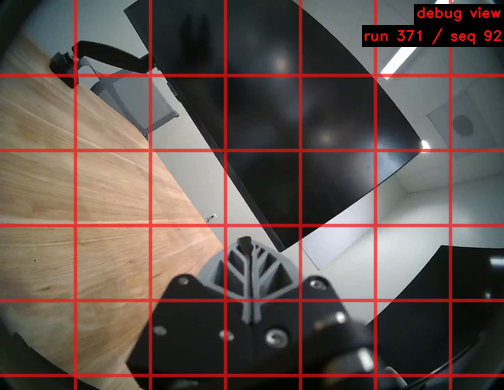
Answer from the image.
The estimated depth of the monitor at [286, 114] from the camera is 36.1 cm.
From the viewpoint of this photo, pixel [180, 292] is 6.8 cm away.
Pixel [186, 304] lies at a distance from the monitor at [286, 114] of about 36.3 cm.
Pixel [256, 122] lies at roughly 36.8 cm from the camera.
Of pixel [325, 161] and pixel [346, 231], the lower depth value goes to pixel [325, 161].
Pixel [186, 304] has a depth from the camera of 6.3 cm.
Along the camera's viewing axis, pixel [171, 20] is 41.0 cm out.
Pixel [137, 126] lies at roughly 114.8 cm from the camera.
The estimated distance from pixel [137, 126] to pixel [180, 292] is 135.0 cm.
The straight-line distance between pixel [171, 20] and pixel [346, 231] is 282.7 cm.
